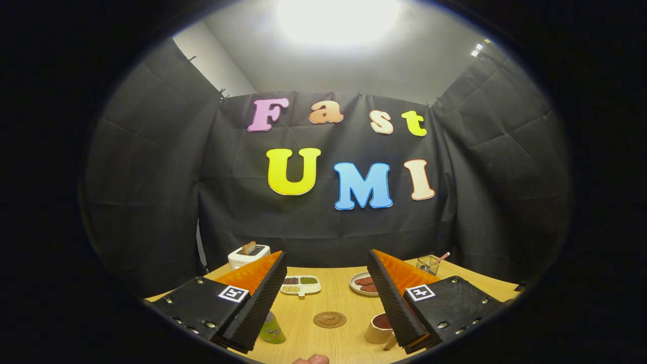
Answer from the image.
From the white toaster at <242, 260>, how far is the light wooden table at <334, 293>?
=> 13.1 inches
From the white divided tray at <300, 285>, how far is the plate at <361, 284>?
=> 8.8 inches
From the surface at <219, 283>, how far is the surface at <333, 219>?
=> 30.6 inches
